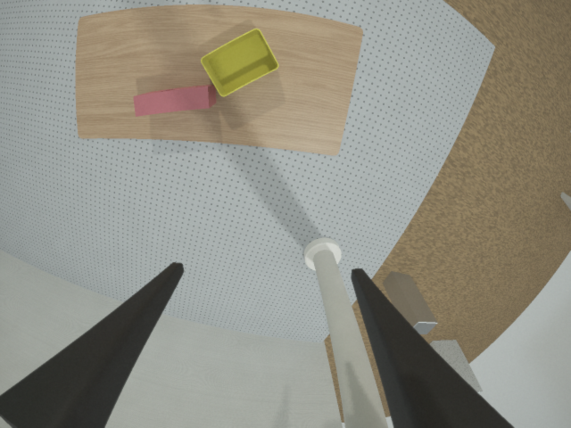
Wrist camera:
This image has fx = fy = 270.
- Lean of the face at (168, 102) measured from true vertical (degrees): 90
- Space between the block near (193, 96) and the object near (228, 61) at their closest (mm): 8
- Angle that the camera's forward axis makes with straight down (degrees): 31
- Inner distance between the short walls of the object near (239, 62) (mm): 102
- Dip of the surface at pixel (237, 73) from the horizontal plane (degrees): 0
